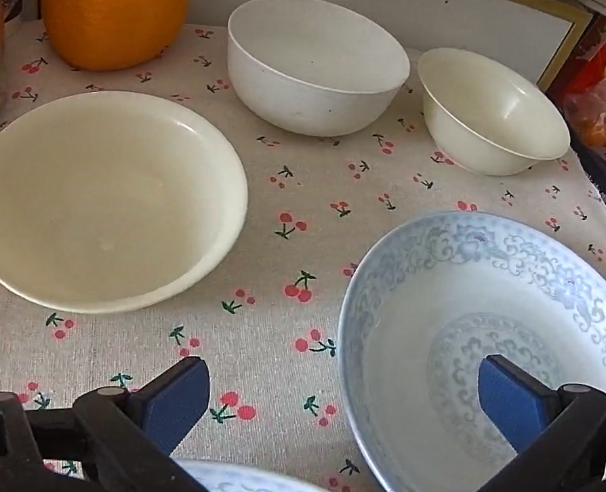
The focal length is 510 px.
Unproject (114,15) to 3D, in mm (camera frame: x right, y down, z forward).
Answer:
(-108, -129, 250)

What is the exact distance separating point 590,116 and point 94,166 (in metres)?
0.581

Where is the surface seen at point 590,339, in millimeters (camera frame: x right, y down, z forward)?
(156, 51, 239)

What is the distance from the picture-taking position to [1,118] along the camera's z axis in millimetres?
240

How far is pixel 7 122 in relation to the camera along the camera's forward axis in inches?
9.42

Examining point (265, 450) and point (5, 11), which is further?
point (5, 11)

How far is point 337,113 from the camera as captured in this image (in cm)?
26.4

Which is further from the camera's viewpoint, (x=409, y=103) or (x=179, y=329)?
(x=409, y=103)

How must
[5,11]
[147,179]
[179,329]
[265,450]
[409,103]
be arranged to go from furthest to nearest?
[409,103] > [5,11] > [147,179] > [179,329] > [265,450]

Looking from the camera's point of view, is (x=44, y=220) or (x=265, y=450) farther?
(x=44, y=220)

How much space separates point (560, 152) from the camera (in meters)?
0.289

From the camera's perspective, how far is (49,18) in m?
0.259

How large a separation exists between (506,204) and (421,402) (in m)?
0.160

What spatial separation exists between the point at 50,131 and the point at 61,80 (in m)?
0.094

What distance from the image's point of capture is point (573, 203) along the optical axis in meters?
0.322

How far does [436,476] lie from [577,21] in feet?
1.482

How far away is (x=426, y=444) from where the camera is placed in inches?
7.60

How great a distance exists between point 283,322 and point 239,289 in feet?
0.080

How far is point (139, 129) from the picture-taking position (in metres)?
0.219

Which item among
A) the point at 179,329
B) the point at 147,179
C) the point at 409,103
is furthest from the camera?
the point at 409,103

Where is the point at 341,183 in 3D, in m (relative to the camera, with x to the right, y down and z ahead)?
(0.021, -0.034, 0.277)

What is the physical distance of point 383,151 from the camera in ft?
1.008

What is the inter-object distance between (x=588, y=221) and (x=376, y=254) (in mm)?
195
